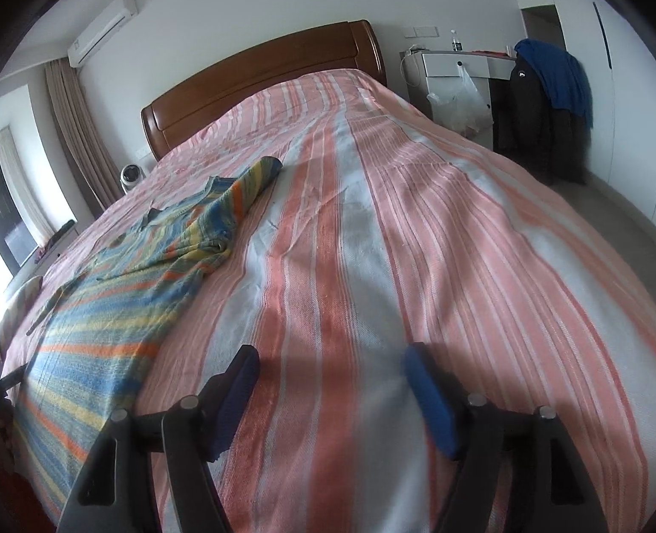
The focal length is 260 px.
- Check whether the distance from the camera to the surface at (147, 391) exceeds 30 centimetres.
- No
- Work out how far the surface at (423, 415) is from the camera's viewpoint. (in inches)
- 3.2 inches
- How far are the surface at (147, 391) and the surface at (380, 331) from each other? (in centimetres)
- 13.6 centimetres
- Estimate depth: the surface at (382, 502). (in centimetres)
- 6.1 centimetres
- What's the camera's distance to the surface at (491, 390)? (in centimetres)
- 7.8 centimetres
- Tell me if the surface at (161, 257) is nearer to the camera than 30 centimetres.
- Yes
